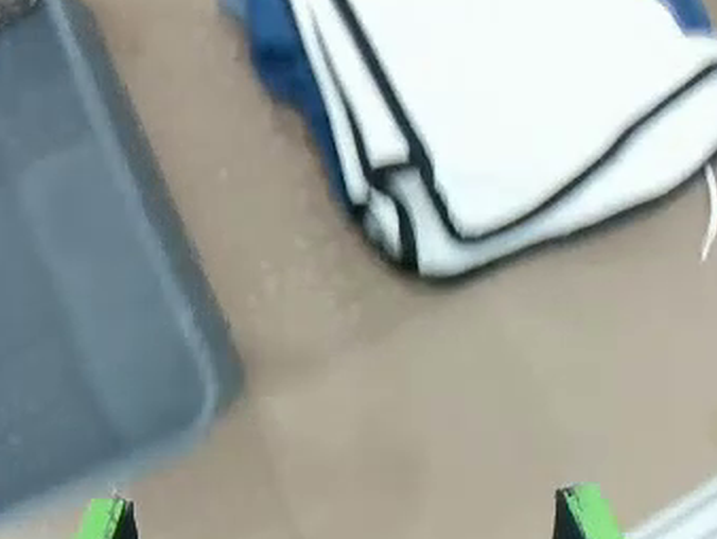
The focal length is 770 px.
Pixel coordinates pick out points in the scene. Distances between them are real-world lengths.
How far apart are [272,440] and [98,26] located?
28.6 centimetres

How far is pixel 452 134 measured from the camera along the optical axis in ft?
1.310

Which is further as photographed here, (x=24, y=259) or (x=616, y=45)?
(x=24, y=259)

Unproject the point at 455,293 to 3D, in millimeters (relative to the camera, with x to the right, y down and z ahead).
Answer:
(56, 14, 444)

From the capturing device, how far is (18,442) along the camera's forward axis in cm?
44.2

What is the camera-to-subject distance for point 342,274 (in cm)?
44.8

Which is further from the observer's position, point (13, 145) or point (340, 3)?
point (13, 145)

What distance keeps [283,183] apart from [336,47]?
0.314 ft

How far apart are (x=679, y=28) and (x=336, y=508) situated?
348 mm

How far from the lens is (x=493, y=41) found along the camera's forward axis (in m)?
0.404

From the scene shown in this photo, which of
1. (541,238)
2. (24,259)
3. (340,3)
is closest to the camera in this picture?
(340,3)

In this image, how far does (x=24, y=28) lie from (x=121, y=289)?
7.52 inches

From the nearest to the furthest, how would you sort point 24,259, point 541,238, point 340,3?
point 340,3 < point 541,238 < point 24,259

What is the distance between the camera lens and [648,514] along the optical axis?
431 millimetres

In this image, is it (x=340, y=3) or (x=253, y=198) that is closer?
(x=340, y=3)

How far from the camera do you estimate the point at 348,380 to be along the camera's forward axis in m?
0.443

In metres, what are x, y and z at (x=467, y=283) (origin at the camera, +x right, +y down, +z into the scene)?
(0.064, 0.008, 0.443)

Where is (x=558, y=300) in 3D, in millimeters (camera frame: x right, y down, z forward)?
(118, 18, 442)

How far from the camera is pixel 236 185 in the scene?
45.4cm

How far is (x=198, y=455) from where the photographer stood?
44.3 cm

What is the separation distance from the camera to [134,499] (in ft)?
1.449

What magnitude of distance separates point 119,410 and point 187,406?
4.3cm

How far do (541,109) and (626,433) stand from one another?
7.77 inches
